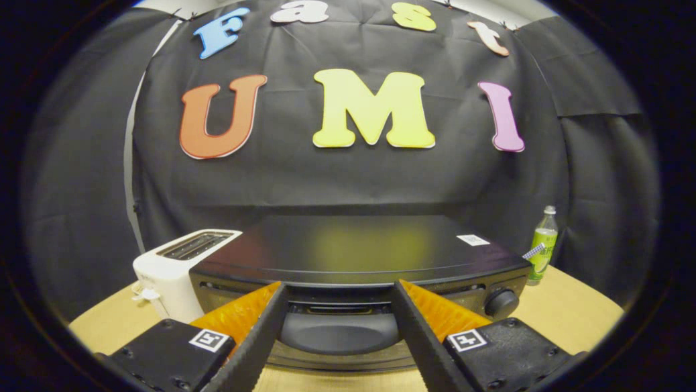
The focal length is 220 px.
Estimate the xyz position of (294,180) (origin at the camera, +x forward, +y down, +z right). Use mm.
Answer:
(545, -45, -135)

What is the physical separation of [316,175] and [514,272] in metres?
0.486

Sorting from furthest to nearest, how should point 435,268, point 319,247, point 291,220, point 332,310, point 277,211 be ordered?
point 277,211
point 291,220
point 319,247
point 435,268
point 332,310

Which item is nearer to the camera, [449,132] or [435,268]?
[435,268]

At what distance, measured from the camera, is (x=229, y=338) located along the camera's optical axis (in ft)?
0.198

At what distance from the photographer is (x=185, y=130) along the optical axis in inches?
20.56

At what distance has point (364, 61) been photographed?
59.9cm

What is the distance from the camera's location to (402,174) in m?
0.561

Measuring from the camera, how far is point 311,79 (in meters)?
0.578

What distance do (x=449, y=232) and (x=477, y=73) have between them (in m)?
0.780

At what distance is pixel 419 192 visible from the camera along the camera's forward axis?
55.6cm

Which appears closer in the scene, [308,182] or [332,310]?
[332,310]

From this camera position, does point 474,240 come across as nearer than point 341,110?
Yes

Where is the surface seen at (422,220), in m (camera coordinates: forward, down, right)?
(0.323, 0.043, 0.114)

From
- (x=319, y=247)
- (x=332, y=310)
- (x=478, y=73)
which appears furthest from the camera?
(x=478, y=73)

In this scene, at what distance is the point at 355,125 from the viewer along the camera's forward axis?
571 millimetres

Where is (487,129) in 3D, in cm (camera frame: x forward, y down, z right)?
(57.4, -24.9, 44.6)

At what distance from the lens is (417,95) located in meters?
0.594

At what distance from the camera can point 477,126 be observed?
576mm

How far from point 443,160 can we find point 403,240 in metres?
0.423

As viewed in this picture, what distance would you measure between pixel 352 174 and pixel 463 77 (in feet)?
1.984

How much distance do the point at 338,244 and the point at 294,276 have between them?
81 mm

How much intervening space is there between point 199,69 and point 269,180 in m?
0.604
